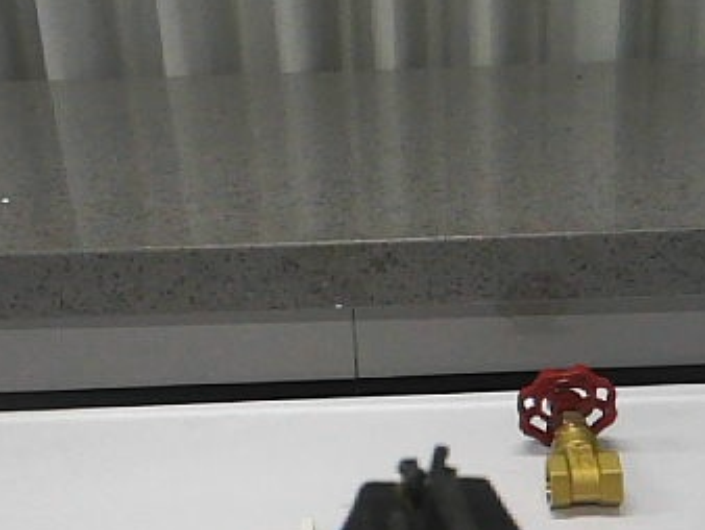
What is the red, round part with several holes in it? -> A valve handwheel
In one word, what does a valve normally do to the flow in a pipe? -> Control
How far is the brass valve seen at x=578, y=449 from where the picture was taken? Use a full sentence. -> Looking through the camera, the brass valve seen at x=578, y=449 is about 0.487 m away.
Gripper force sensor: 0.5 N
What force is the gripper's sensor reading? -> The gripper's force sensor reads 0.5 N.
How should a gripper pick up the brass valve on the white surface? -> Grip it firmly around its solid metal body, so the handwheel doesn't turn.
